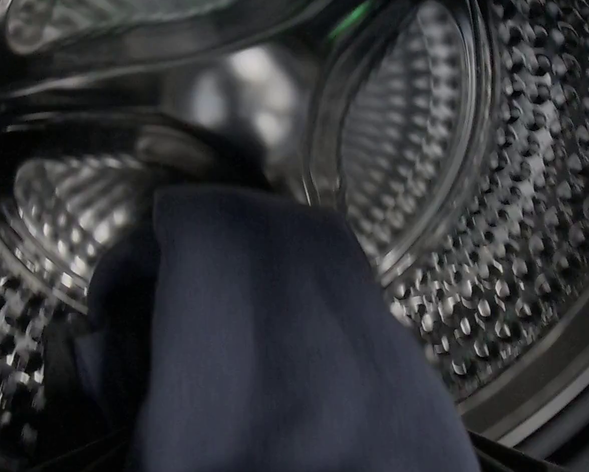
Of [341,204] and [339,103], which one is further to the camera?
[341,204]

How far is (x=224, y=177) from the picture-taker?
19.9 cm

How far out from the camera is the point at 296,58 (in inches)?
6.28

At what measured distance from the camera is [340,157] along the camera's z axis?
213 mm

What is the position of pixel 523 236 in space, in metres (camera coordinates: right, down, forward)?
(0.200, -0.009, 0.187)

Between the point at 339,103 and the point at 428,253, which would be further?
the point at 428,253

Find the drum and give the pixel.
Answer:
(529, 168)

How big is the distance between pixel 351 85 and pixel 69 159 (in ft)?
0.71

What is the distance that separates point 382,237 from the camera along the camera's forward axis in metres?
0.29

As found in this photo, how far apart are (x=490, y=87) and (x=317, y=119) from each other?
0.17 metres

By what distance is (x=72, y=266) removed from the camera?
0.20 meters

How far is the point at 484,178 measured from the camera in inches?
9.16

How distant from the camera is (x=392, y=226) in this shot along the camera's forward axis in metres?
0.29

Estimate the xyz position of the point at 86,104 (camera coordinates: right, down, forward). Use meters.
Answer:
(-0.143, -0.100, 0.147)

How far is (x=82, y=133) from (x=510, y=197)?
35.8 centimetres

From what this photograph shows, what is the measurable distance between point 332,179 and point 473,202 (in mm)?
152

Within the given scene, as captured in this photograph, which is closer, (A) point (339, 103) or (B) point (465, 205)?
(A) point (339, 103)

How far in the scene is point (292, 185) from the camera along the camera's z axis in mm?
214
